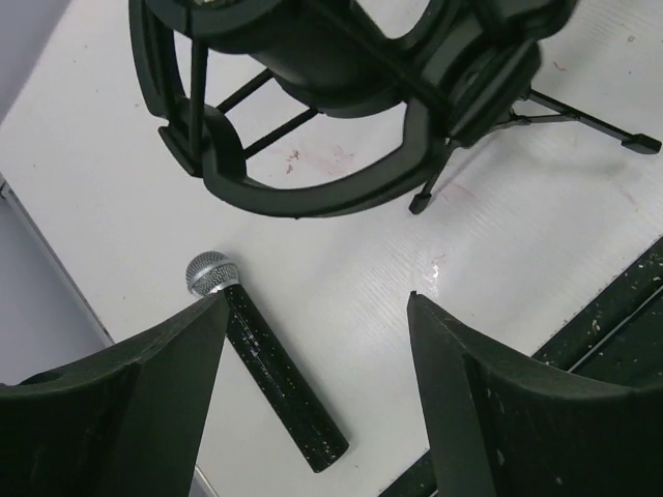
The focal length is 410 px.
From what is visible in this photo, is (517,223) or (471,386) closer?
(471,386)

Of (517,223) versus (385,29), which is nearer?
(517,223)

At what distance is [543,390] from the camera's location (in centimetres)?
6.1

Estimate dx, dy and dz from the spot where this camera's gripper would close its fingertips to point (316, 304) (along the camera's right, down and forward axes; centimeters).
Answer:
(-1.1, 3.1, 24.4)

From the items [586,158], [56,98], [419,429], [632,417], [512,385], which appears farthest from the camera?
[56,98]

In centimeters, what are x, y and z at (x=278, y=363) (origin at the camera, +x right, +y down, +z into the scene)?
(-5.2, 10.2, 37.5)

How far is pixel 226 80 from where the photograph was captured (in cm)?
44.9

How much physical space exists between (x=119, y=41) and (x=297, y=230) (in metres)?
0.36

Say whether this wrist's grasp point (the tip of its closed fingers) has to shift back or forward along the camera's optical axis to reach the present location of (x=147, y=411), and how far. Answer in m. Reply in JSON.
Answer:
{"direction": "back", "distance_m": 0.062}

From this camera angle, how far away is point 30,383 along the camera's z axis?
0.233 ft

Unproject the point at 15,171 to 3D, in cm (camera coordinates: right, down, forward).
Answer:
(-45.8, -11.8, 57.5)

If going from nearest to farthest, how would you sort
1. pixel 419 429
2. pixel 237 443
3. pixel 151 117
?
pixel 419 429 < pixel 237 443 < pixel 151 117

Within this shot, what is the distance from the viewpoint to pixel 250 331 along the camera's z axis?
0.38 metres

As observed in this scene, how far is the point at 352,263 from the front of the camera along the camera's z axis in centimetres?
38.2

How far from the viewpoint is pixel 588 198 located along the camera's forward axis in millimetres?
315

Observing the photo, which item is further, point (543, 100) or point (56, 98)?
point (56, 98)

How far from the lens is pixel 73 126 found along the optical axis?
0.54 meters

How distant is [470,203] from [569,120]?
0.10m

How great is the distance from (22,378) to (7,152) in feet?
1.14

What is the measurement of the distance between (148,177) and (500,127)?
1.278ft

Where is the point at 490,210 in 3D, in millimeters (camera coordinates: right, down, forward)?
(132, -36, 341)

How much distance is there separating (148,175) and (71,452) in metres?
0.47

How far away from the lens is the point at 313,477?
384mm

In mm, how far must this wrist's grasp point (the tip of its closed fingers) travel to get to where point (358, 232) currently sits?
238

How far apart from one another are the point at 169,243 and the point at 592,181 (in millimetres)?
422

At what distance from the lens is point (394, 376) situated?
0.36m

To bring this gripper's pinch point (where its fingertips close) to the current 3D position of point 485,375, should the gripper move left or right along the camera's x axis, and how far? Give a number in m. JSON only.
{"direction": "right", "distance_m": 0.035}
